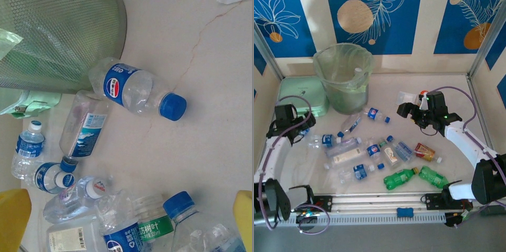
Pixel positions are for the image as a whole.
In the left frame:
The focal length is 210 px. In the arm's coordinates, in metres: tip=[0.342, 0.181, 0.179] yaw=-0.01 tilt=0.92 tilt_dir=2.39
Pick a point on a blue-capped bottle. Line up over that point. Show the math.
Blue-capped bottle: pixel (137, 89)
Spot straight below the gripper: (243, 170)
Offset right in the image ≈ -0.097 m
Offset up in the image ≈ 0.092 m
Image right, in the arm's axes = (cos(yaw), sin(yaw)) = (cos(-0.01), sin(-0.01)) = (1.000, -0.010)
Image up, in the arm's axes = (-sin(yaw), cos(yaw)) = (0.010, 1.000)
Move = offset right × image right + offset up × image up = -0.097 × (1.000, -0.010) + 0.092 × (0.010, 1.000) = (-0.096, 0.093) m
New position = tip + move = (0.342, 0.181) + (-0.096, 0.093) = (0.246, 0.274) m
Length of the move = √((-0.096)² + 0.093²) = 0.134 m
Lined up already (within 0.02 m)? 0.134 ≥ 0.02, so no
